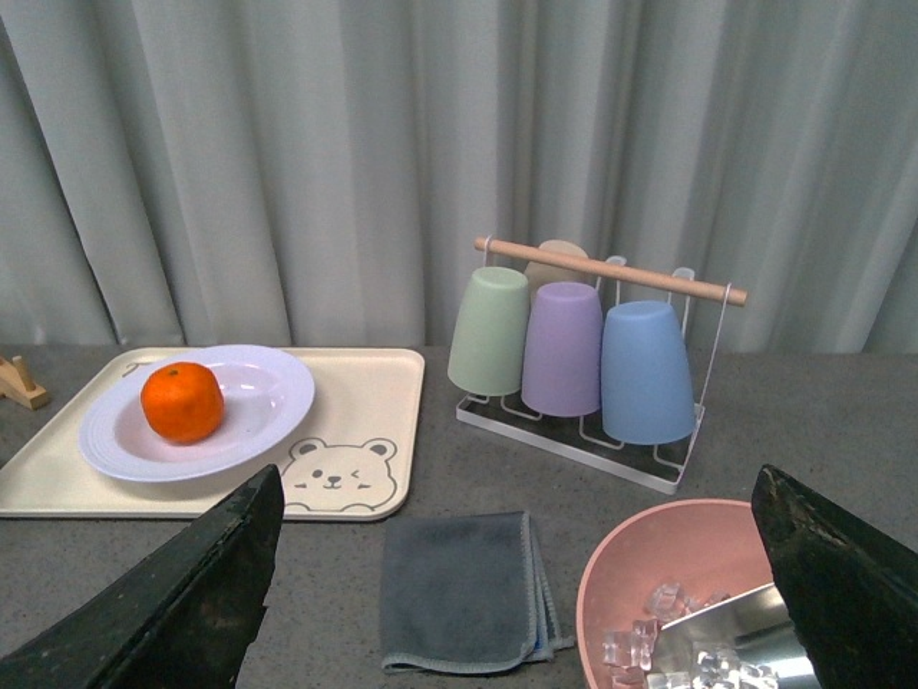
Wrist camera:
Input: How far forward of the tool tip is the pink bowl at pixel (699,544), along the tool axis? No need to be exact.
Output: approximately 19 centimeters
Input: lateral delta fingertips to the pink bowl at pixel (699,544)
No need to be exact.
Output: right: 15 centimeters
